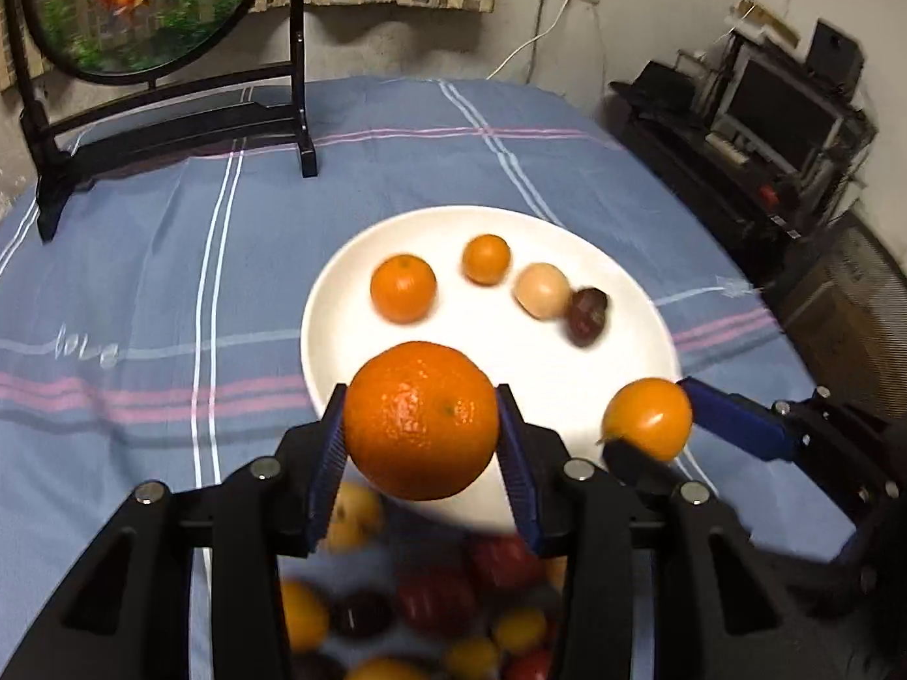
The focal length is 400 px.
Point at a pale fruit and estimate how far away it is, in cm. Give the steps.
Position in the image: (543, 291)
Edge pixels: (521, 270), (564, 313)
Size in the image = sqrt((564 - 521)**2 + (313 - 270)**2) = 61 px
Actual size ~ 4.5 cm
Depth = focal length * actual size / size in the image = 400 * 4.5 / 61 = 29.5 cm
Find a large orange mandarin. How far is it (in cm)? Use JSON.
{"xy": [421, 418], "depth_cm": 9.3}
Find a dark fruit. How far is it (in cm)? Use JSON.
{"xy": [587, 315], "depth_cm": 26.1}
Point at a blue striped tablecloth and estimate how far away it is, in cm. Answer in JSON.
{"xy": [128, 281], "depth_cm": 27.6}
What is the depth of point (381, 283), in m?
0.259
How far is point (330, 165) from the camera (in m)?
0.418
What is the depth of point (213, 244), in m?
0.316
